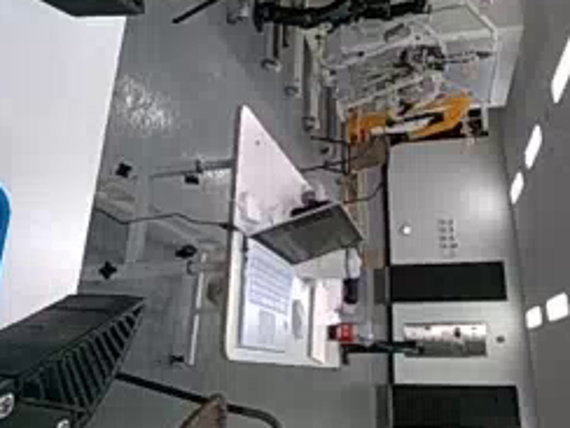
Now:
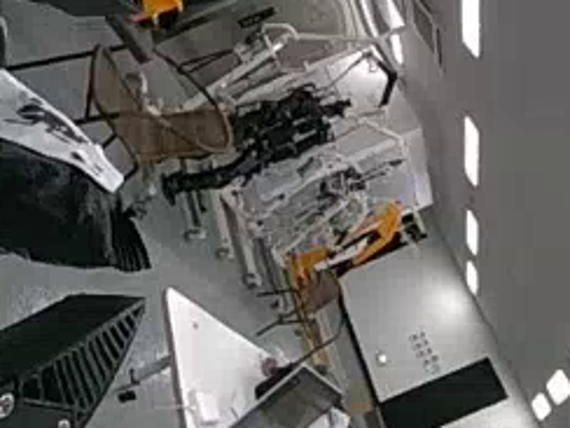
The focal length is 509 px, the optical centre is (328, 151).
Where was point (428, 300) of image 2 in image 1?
[466, 194]
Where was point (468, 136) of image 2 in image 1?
[568, 49]
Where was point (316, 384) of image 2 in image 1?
[344, 223]
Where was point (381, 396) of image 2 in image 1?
[394, 260]
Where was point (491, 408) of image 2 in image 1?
[489, 303]
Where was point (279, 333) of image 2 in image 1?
[321, 176]
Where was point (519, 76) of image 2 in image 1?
out of view
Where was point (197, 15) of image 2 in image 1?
out of view
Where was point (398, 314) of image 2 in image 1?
[434, 197]
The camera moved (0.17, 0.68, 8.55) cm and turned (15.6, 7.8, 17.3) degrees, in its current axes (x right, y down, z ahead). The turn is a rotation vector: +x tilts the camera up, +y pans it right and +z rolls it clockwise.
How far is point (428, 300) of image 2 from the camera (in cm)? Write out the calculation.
Same point in image 1: (466, 194)
Lens distortion: small
Corrected for the turn = (466, 194) rotated by (-15.6, -7.8, -17.3) degrees = (427, 300)
Parallax in x = 427 - 428 = -1 px, too small to triangulate
Estimated depth ≈ 839.8 cm
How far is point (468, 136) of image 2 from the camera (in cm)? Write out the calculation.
Same point in image 1: (568, 49)
Lens distortion: small
Corrected for the turn = (568, 49) rotated by (-15.6, -7.8, -17.3) degrees = (465, 137)
Parallax in x = 465 - 468 = -3 px, too small to triangulate
Estimated depth ≈ 597.0 cm
